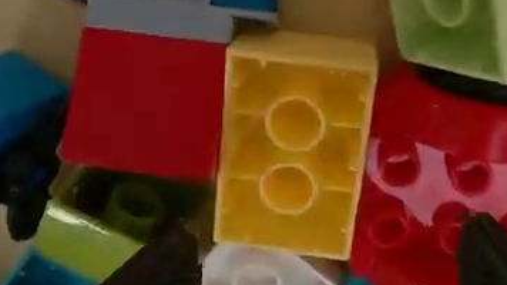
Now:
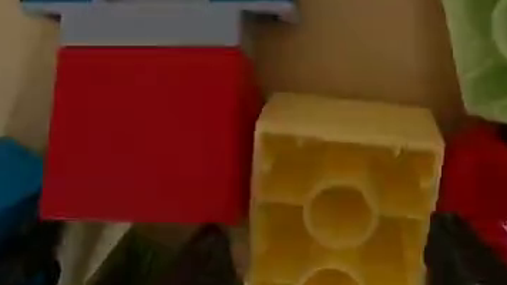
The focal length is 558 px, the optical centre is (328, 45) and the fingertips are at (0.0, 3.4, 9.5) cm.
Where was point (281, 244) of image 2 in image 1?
[247, 148]
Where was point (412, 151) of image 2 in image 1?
[352, 72]
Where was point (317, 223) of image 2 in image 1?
[276, 130]
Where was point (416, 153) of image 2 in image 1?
[355, 73]
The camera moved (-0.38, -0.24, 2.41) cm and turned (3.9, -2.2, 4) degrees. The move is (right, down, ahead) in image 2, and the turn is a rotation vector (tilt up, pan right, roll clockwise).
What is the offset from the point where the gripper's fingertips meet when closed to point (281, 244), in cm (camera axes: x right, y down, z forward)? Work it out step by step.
In image 1: (247, 148)
Lens distortion: small
Without the rotation = (247, 148) rotated by (-3.9, 2.2, -4) degrees = (276, 192)
Disparity in y = 192 - 244 = -52 px
Pixels from centre = 192 - 45 = 147 px
Depth = (focal length × move down - pixels from centre × move ahead) / disparity = (558 × (-0.24) - 147 × 2.41) / (-52) = (-133.92 - 354.27) / (-52) = -488.19 / (-52) = 9.4 cm
Right of the camera = (x - centre x) × depth / focal length = (281 - 328) × 9.4 / 558 = -0.8 cm
Down from the camera = (y - centre y) × depth / focal length = (244 - 45) × 9.4 / 558 = 3.4 cm
From the fingertips = (right, down, depth) - fingertips = (-0.8, 3.4, 9.4) - (0.0, 3.4, 9.5) = (-0.8, 0.0, -0.1) cm
Between the fingers? yes
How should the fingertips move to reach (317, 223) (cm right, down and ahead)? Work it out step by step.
In image 1: (276, 130)
Lens distortion: small
Without the rotation = (276, 130) rotated by (-3.9, 2.2, -4) degrees = (304, 172)
Disparity in y = 172 - 223 = -51 px
Pixels from centre = 172 - 45 = 127 px
Depth = (focal length × move down - pixels from centre × move ahead) / disparity = (558 × (-0.24) - 127 × 2.41) / (-51) = (-133.92 - 306.07) / (-51) = -439.99 / (-51) = 8.6 cm
Right of the camera = (x - centre x) × depth / focal length = (317 - 328) × 8.6 / 558 = -0.2 cm
Down from the camera = (y - centre y) × depth / focal length = (223 - 45) × 8.6 / 558 = 2.7 cm
From the fingertips = (right, down, depth) - fingertips = (-0.2, 2.7, 8.6) - (0.0, 3.4, 9.5) = (-0.2, -0.7, -0.9) cm
Between the fingers? yes
